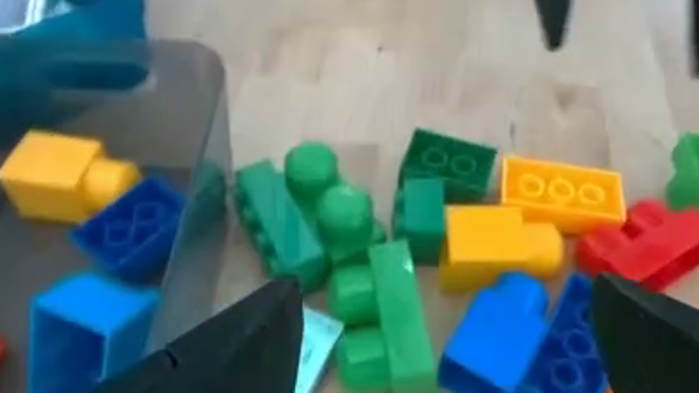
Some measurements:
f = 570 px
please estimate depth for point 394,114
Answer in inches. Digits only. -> 14.0
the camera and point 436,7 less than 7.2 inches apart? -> No
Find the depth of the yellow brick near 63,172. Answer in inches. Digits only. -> 11.1
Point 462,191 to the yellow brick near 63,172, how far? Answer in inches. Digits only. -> 7.7
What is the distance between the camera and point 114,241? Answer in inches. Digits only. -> 10.6
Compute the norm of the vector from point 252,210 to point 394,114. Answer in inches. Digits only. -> 4.9
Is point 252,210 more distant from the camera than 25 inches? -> No
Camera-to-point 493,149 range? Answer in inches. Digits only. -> 12.0
